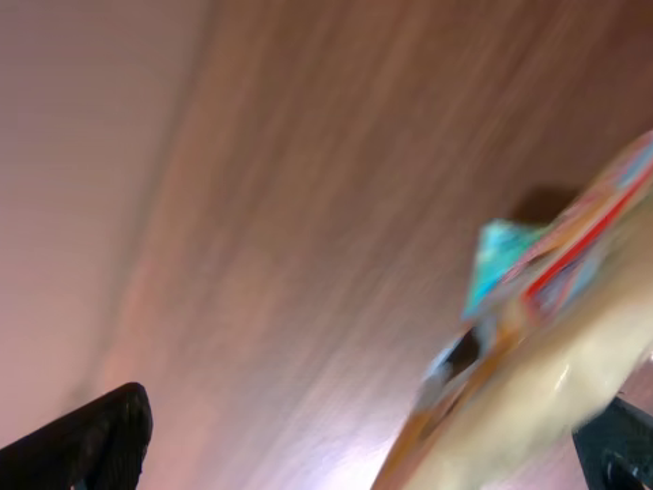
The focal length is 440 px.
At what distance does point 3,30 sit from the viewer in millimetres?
303

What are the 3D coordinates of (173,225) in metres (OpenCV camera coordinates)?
(-0.135, -0.018, 0.405)

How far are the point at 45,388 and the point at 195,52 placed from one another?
39.5cm

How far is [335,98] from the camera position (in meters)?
0.278

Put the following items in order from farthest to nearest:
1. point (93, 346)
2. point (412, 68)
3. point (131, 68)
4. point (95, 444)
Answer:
point (93, 346), point (131, 68), point (412, 68), point (95, 444)

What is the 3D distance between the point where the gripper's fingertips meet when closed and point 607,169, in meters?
0.155

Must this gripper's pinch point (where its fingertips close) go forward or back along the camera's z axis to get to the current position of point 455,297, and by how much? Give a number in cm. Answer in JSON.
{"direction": "forward", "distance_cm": 13.3}

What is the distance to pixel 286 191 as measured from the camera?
309mm

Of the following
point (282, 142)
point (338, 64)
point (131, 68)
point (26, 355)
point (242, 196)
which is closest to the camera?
point (338, 64)

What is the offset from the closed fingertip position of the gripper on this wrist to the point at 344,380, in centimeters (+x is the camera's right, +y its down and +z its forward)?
(0.5, 5.1, 18.4)

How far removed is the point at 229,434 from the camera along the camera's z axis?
1.179 feet

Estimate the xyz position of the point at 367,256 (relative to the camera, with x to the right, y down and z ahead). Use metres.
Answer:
(0.025, 0.007, 0.265)

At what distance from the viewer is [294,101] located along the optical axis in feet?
0.991

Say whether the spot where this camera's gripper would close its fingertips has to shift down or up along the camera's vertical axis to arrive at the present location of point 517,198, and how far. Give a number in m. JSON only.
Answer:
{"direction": "up", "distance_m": 0.057}

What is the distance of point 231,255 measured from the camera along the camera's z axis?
13.83 inches

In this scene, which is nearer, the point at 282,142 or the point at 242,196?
the point at 282,142

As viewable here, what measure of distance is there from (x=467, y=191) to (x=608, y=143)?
0.219 ft

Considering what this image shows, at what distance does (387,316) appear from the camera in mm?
257

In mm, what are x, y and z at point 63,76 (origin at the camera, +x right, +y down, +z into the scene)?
(-194, -124, 340)

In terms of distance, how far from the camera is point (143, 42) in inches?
14.11

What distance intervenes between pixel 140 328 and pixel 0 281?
0.397 feet

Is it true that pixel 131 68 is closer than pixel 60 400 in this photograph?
Yes

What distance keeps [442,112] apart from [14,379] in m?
0.494

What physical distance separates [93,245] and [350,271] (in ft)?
0.947

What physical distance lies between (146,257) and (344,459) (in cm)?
27.2

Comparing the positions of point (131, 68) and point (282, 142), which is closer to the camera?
point (282, 142)

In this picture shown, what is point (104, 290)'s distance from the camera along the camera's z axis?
0.477 metres
